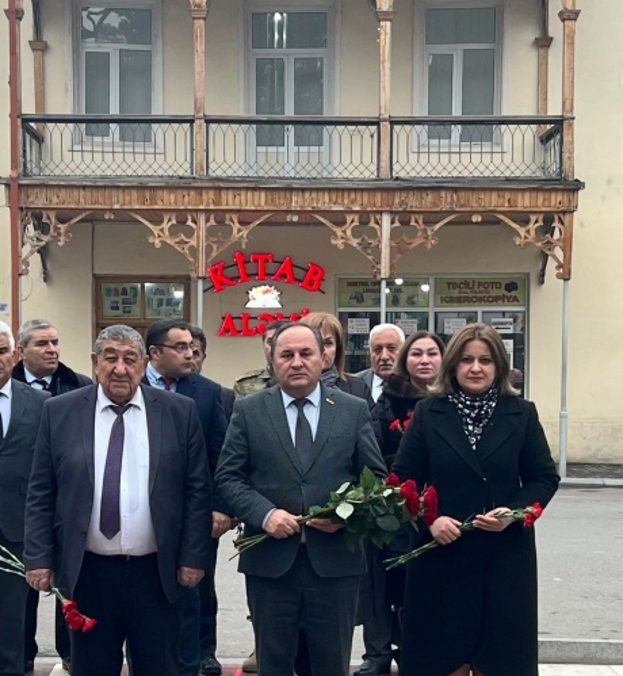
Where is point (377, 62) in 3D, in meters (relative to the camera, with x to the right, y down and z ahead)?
(1.02, -4.27, 18.48)

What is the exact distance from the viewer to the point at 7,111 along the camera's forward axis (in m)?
18.1

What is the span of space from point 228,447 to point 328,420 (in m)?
0.43

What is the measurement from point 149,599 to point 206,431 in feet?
4.22

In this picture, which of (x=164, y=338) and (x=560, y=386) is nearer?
(x=164, y=338)

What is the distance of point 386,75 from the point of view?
17.1m

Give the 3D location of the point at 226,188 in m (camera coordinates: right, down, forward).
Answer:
(-1.21, -2.13, 16.87)

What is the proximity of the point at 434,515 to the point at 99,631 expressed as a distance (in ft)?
4.83

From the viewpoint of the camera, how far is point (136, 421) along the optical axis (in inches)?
192

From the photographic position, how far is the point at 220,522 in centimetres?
509

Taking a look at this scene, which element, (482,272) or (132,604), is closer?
(132,604)

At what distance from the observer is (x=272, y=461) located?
482 centimetres

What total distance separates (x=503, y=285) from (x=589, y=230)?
5.03ft

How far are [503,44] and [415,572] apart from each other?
14.7 m

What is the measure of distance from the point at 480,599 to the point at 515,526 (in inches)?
13.2

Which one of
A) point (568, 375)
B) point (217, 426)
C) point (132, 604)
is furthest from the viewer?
point (568, 375)

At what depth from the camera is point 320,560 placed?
4742mm

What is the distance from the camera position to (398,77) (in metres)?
18.5

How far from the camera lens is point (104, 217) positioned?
17108mm

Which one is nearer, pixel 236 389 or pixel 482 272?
pixel 236 389

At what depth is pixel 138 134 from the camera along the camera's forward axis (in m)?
18.2

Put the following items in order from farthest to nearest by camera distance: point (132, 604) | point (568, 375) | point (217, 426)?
point (568, 375)
point (217, 426)
point (132, 604)

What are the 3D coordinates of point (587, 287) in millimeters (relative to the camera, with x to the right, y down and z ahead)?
(4239, -766, 18248)
